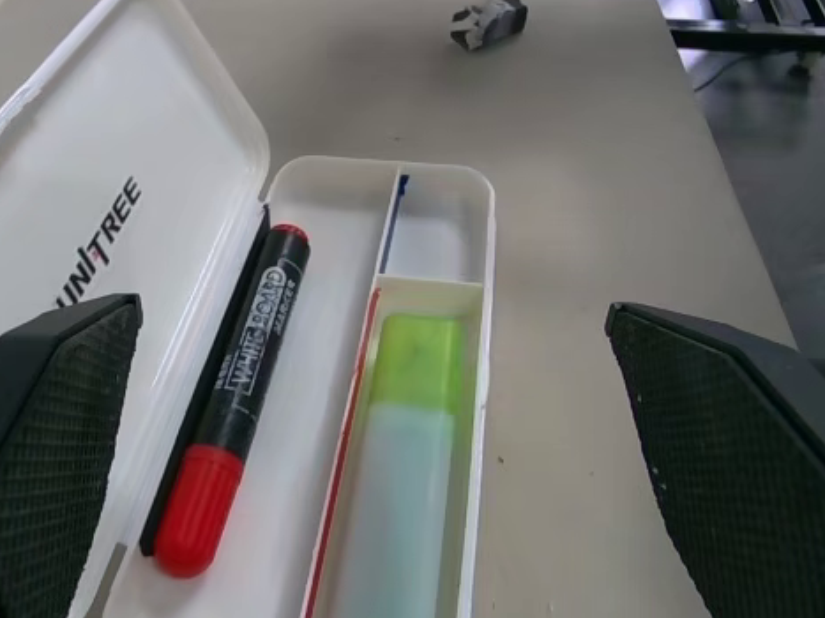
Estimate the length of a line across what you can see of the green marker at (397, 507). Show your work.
True size ≈ 2.5 cm
Edges: (352, 503), (444, 513)
Apparent size = √((444 − 352)² + (513 − 503)²) = 93 px
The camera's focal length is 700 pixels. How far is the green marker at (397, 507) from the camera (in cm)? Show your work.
Depth = focal length × true size ÷ apparent size = 700 × 2.5 ÷ 93 = 18.8 cm
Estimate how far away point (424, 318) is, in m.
0.228
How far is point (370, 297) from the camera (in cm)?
23.2
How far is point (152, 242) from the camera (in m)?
0.208
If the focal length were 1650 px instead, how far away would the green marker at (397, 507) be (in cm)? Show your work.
Depth = focal length × true size ÷ apparent size = 1650 × 2.5 ÷ 93 = 44.4 cm
